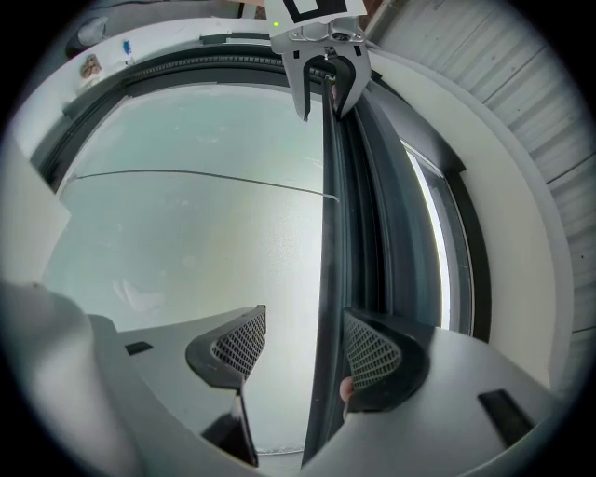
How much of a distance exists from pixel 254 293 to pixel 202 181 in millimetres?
165

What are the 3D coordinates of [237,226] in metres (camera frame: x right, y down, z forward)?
(-0.077, -0.015, 0.162)

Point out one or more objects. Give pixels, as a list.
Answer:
- bar (335, 233)

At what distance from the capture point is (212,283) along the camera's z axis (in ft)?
0.45

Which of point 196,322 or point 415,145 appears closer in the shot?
point 196,322

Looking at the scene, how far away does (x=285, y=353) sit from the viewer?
0.450 feet

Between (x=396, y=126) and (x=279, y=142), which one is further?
(x=396, y=126)

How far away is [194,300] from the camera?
0.415 feet

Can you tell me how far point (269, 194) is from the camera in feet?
0.61

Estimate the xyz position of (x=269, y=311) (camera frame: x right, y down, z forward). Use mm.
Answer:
(-36, 82, 147)

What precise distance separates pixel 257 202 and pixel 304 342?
0.604 ft

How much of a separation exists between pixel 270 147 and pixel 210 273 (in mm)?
207

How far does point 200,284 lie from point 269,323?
89 mm

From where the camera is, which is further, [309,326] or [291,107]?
[291,107]

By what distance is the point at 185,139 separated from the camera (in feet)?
0.56

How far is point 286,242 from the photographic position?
17.4 cm

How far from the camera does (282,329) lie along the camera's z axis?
145 millimetres

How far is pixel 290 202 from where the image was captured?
0.621ft
